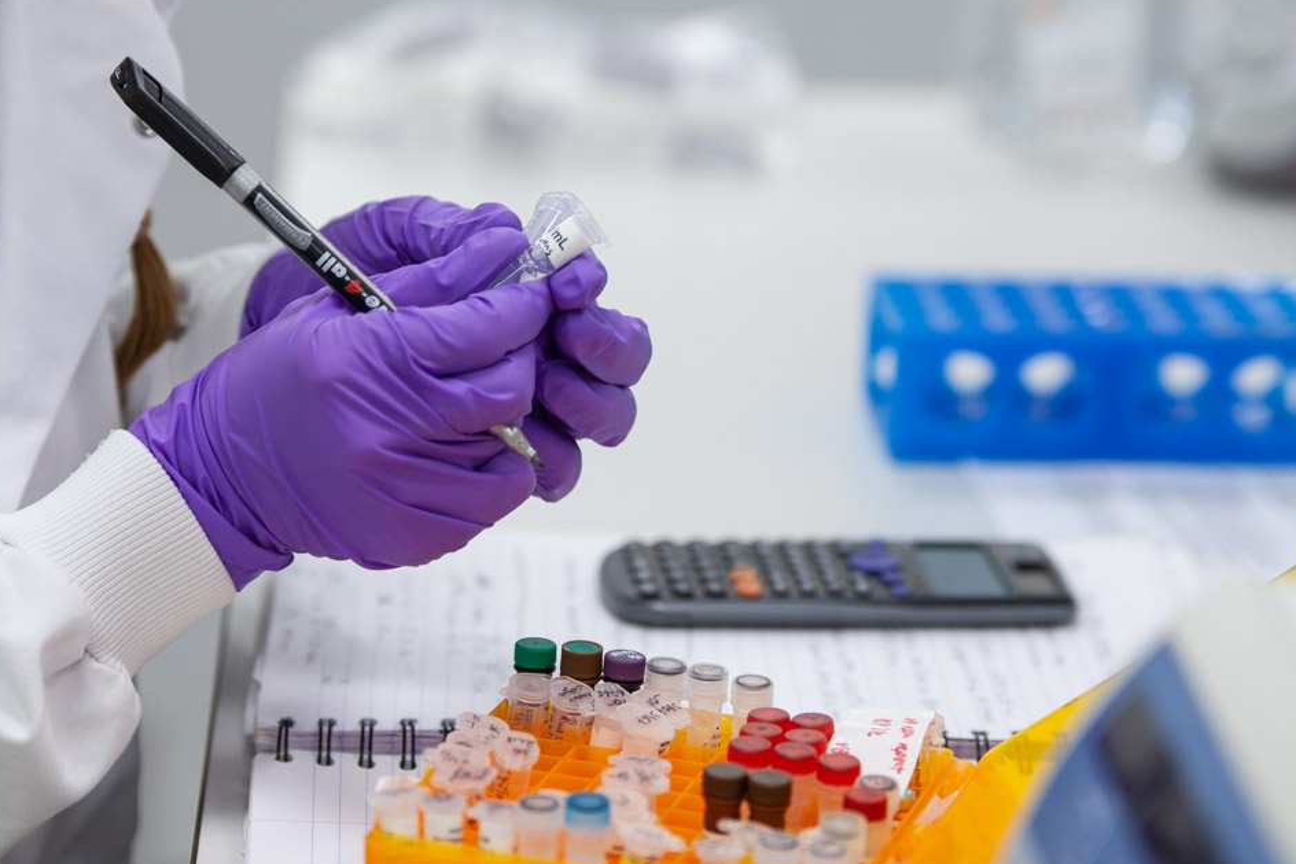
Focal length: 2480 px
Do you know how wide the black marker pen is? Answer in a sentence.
To fit around the black marker pen, the fingers should spread 8 mm.
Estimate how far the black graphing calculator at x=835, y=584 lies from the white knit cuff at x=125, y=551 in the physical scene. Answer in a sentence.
The Euclidean distance from the white knit cuff at x=125, y=551 to the black graphing calculator at x=835, y=584 measures 229 mm.
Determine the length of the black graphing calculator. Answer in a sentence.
End to end, the black graphing calculator spans about 142 mm.
